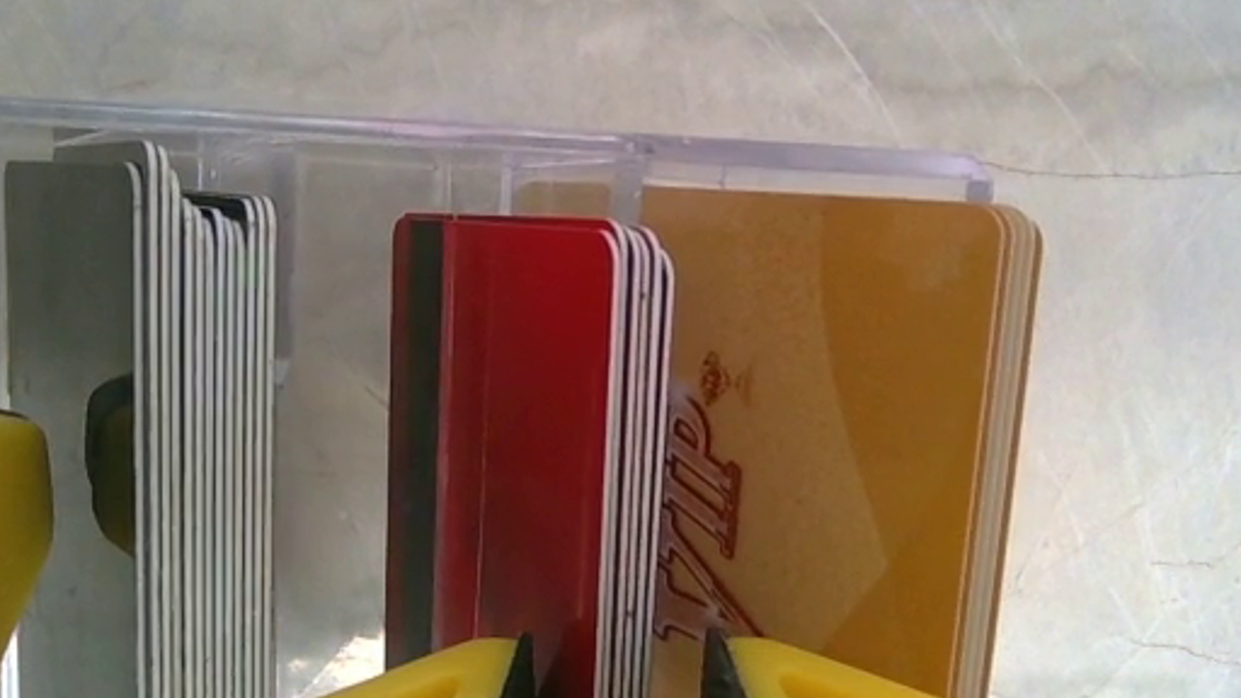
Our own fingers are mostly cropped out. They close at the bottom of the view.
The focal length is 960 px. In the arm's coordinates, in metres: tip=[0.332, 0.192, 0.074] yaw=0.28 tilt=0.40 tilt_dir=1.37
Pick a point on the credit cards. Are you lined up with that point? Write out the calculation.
Credit cards: pixel (534, 449)
Where the gripper would land: (621, 689)
Gap right in the image: about -0.008 m
Gap up in the image: about 0.024 m
Image right, in the arm's axes = (cos(yaw), sin(yaw)) = (cos(0.28), sin(0.28)) = (0.961, 0.276)
Image up, in the arm's axes = (-sin(yaw), cos(yaw)) = (-0.276, 0.961)
Move = gap right * image right + gap up * image up = -0.008 * (0.961, 0.276) + 0.024 * (-0.276, 0.961) = (-0.014, 0.021) m
Target = tip + move = (0.332, 0.192) + (-0.014, 0.021) = (0.318, 0.213) m
Length of the move = sqrt((-0.014)^2 + 0.021^2) = 0.025 m
Lined up (within 0.02 m)? 0.025 >= 0.02, so no
